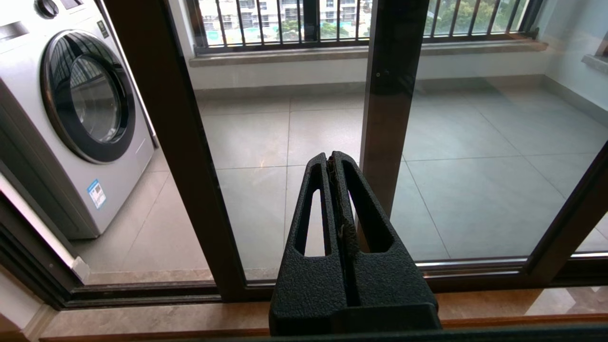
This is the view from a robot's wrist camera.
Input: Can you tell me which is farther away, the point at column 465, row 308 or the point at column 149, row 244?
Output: The point at column 149, row 244
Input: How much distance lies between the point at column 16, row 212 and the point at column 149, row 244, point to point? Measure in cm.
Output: 50.2cm
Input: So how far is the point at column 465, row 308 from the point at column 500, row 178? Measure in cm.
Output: 43.4cm
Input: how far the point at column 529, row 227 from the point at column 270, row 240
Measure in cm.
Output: 67.6cm
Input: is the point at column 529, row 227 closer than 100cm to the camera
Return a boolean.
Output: True
